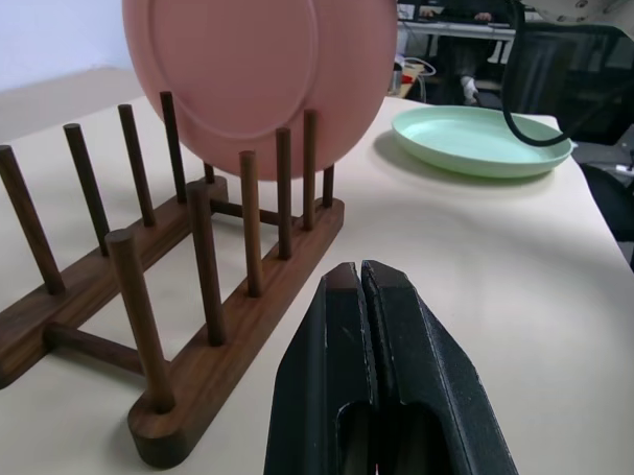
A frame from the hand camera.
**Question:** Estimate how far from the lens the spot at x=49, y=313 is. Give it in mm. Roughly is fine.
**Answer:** 209

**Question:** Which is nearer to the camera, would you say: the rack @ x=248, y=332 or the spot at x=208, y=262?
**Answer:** spot at x=208, y=262

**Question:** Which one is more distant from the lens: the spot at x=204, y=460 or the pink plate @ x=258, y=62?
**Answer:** pink plate @ x=258, y=62

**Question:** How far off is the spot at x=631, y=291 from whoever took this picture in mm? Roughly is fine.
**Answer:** 264

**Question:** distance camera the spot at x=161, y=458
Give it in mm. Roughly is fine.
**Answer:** 157

